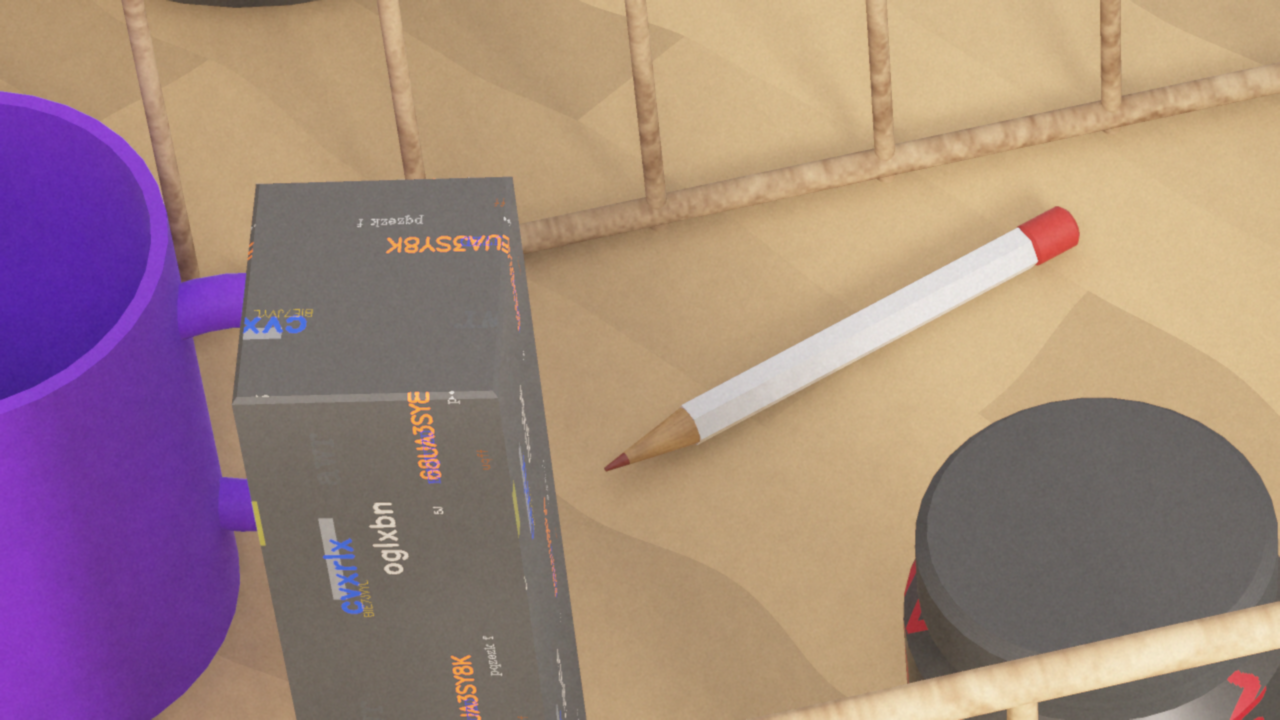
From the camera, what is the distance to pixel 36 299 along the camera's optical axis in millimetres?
991

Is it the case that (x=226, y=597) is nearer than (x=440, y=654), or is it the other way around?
(x=440, y=654)

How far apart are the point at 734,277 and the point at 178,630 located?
0.143 m

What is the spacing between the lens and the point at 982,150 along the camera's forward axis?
3.446 feet

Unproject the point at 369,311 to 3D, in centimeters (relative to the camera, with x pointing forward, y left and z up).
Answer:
(78.0, 4.1, 0.7)

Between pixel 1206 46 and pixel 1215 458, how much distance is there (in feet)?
0.872

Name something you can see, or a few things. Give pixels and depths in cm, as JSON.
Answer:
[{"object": "mug", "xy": [104, 433], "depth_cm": 91.9}]

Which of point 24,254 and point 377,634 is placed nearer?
point 377,634

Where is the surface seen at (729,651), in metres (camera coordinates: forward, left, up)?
(0.977, -0.017, -0.055)

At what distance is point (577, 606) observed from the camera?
0.987 meters

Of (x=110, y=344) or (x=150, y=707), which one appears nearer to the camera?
(x=110, y=344)

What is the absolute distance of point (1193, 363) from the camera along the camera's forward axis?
1.016m

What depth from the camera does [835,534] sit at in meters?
0.994

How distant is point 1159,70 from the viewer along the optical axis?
3.505ft

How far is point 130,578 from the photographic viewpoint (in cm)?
94.7

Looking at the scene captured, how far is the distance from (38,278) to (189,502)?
0.061 metres

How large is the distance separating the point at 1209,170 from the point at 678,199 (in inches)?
4.23

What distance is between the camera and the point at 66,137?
0.950m
